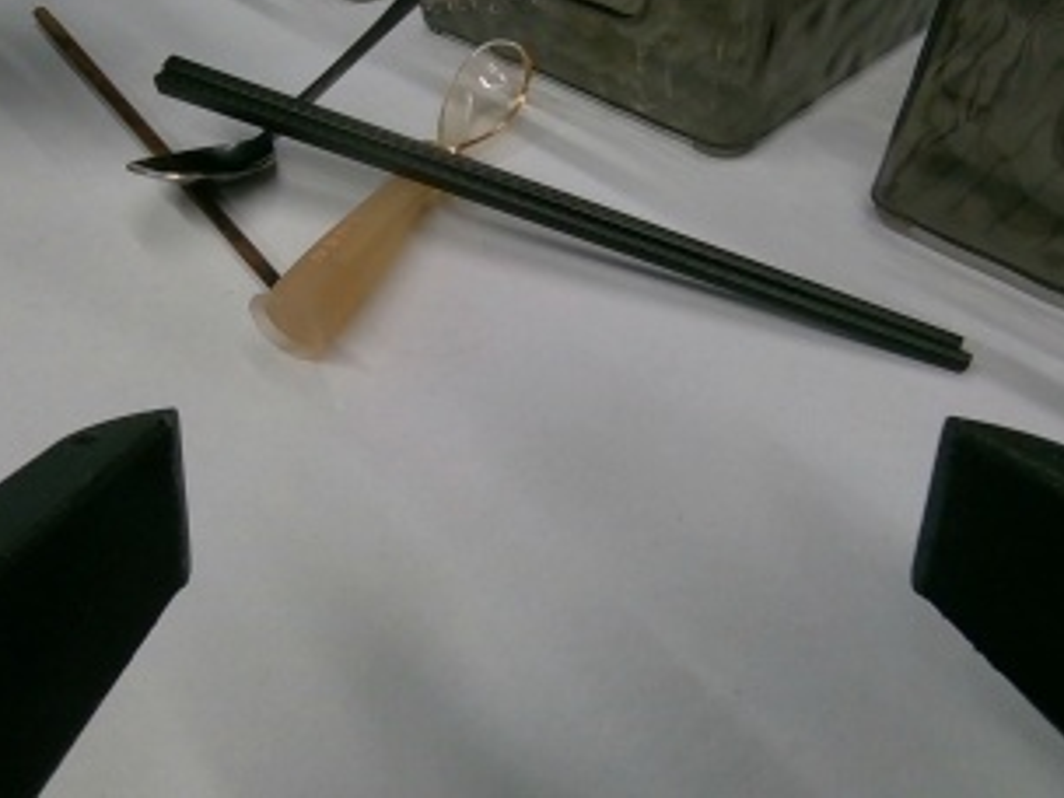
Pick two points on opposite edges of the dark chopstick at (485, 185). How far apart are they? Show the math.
Real size ≈ 23.3 cm
Edges: (162, 71), (970, 357)
Size in the image = √((970 − 162)² + (357 − 71)²) = 857 px
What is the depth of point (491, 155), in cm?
23.5
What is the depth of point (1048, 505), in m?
0.072
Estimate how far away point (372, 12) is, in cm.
31.2
